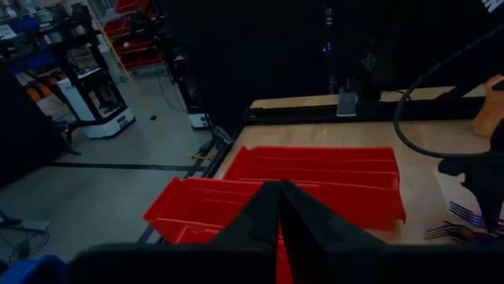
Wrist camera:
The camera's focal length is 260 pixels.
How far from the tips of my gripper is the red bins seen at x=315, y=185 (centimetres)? 30.3 centimeters
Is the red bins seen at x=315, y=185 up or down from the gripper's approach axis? down
